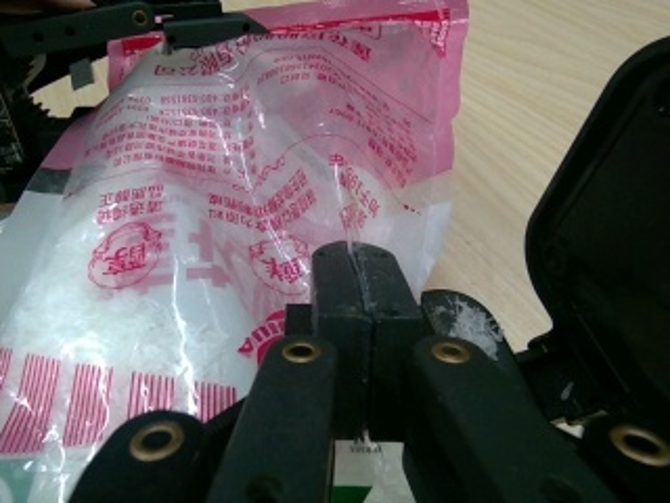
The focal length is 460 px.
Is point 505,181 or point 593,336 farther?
point 505,181

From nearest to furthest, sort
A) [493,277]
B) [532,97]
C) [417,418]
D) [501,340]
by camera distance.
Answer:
1. [417,418]
2. [501,340]
3. [493,277]
4. [532,97]

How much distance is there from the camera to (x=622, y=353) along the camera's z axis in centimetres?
10.9

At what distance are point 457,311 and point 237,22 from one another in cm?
13.1

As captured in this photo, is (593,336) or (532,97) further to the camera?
(532,97)

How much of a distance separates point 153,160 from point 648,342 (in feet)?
0.440

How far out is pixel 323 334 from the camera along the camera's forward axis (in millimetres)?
81

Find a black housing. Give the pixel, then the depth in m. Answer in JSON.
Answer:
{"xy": [652, 210], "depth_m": 0.093}

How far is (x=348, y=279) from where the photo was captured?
0.309ft

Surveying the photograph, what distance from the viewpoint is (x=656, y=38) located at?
12.36 inches

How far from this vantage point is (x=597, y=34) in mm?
325

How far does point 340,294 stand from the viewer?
8.8 centimetres

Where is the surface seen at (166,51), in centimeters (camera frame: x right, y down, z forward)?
(-6.3, -7.5, 16.6)

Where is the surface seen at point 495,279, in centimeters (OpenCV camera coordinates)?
(8.1, 1.4, 23.5)

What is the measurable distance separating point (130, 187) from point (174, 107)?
4.4 cm

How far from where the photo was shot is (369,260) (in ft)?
0.349

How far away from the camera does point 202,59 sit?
16.4 cm

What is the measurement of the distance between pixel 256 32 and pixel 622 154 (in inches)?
5.14
